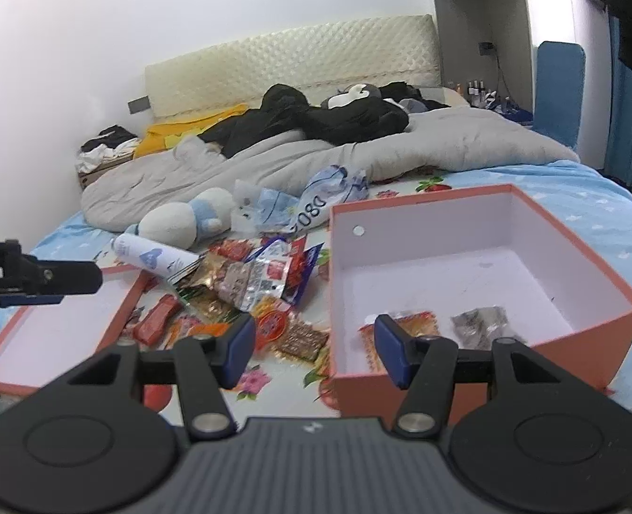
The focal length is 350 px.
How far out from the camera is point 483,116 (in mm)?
1025

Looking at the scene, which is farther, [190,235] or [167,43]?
[167,43]

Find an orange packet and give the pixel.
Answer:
(408, 324)

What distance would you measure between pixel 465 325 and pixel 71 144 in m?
2.201

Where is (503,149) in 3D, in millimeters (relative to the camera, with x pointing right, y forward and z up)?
(494, 789, 277)

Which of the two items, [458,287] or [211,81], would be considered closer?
[458,287]

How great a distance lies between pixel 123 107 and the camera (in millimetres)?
1932

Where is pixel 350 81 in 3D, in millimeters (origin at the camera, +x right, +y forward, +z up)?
(201, 1834, 1008)

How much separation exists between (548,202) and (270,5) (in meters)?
1.881

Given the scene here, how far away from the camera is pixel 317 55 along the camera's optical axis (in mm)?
1768

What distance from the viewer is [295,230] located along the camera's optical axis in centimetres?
68.2

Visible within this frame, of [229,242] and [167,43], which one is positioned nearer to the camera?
[229,242]

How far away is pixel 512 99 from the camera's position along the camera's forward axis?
170.4cm

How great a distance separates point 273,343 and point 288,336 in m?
0.023

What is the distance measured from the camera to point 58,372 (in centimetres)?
42.7

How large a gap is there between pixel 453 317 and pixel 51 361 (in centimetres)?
63.1

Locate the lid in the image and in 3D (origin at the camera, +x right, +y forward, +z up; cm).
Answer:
(59, 329), at (-49.0, 52.7, -14.6)

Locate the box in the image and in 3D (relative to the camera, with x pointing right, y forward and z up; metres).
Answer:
[366, 395], at (0.037, 0.243, -0.102)

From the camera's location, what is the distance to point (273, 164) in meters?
0.845

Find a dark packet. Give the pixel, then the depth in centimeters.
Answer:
(482, 321), 36.0 centimeters

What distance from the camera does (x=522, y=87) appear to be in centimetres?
156.8
